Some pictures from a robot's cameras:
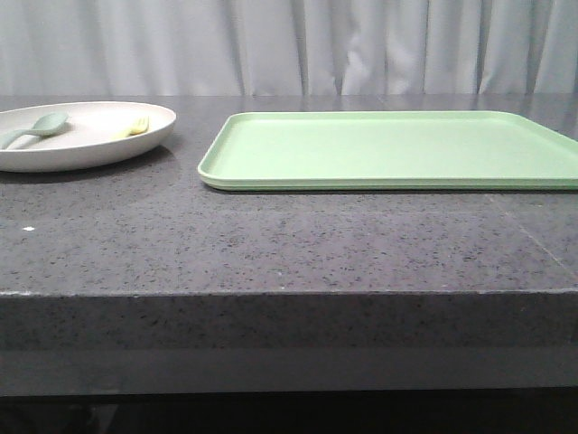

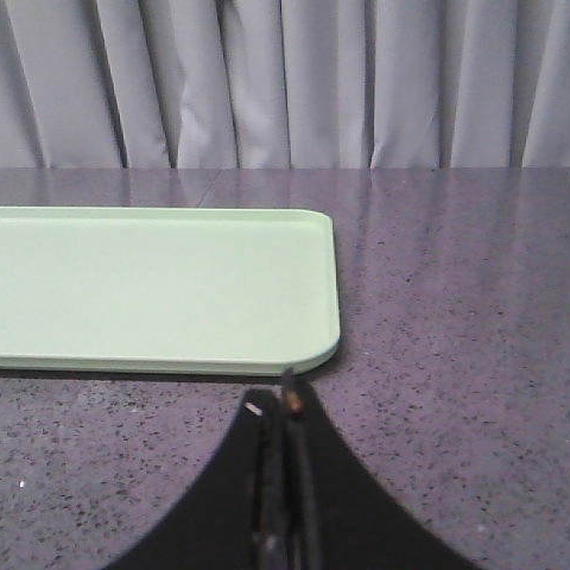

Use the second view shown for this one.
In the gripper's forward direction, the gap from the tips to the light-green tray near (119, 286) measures 0.28 metres.
